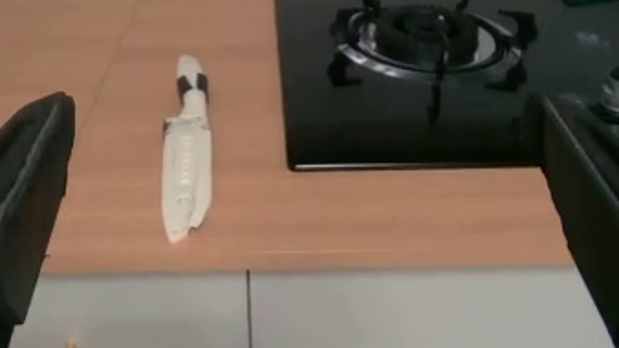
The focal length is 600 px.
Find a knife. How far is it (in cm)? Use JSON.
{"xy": [191, 151], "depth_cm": 52.5}
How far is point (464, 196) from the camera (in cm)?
49.6
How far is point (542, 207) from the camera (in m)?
0.49
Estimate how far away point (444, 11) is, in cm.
72.7
